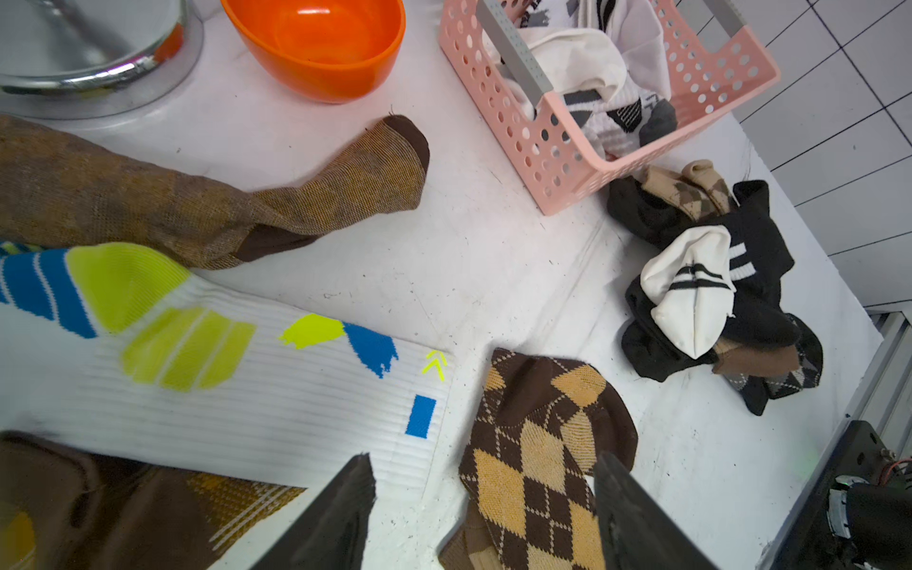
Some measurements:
Question: Facing the lens head-on, would the sock @ x=102, y=196 be off to your right or left?
A: right B: left
Answer: A

Question: Which side should I shove the sock @ x=102, y=196 from, right or left, so it slides out of the frame across the more distant side edge?
A: left B: right
Answer: A

